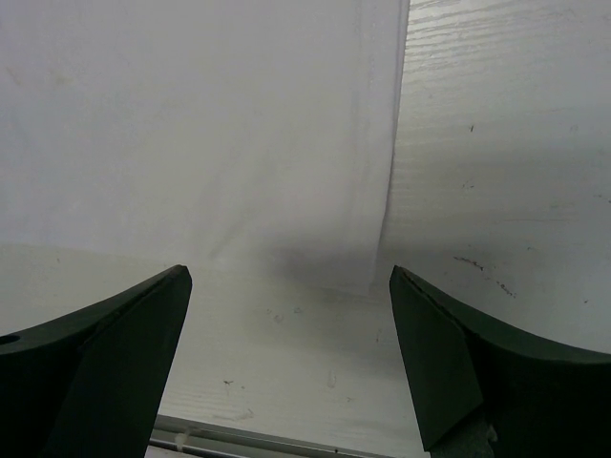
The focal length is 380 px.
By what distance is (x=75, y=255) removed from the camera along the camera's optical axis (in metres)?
0.269

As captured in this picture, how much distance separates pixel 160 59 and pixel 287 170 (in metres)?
0.093

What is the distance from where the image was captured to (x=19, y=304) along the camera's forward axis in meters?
0.308

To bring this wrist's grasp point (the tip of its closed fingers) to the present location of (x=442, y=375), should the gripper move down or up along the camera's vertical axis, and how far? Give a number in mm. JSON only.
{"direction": "down", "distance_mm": 20}

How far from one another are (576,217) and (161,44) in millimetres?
225

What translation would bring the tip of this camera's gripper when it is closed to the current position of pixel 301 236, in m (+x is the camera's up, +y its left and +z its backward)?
(0.016, -0.004, -0.063)

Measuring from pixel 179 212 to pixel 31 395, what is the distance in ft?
0.574

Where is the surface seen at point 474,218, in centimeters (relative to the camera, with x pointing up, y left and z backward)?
(0.8, -8.2, -18.2)

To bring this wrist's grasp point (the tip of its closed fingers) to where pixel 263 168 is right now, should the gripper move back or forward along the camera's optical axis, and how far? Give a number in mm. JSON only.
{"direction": "forward", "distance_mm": 57}

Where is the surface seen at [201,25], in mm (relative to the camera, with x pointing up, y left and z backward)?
(108, 53, -191)

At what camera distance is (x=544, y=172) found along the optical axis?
16.7cm

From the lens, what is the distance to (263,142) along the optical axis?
20.1 centimetres

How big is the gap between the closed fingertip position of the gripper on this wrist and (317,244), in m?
0.064

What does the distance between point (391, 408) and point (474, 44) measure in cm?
20.6

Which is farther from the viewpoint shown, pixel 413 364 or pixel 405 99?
pixel 405 99

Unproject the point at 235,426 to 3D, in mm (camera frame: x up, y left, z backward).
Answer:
(-144, 53, -280)

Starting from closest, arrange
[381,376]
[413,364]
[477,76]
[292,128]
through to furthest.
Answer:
[413,364] < [477,76] < [292,128] < [381,376]

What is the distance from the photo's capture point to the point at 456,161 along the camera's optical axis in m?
0.177

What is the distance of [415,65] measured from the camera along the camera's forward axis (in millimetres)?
169

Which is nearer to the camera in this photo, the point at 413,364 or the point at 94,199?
the point at 413,364

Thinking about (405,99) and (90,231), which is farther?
(90,231)

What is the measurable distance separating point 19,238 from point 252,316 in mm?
194

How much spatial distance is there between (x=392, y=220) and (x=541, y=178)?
7.0cm

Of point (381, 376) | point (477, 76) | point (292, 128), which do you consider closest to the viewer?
point (477, 76)

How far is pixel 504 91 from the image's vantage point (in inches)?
6.38

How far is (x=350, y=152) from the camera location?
0.622 ft

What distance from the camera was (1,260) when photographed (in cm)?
29.6
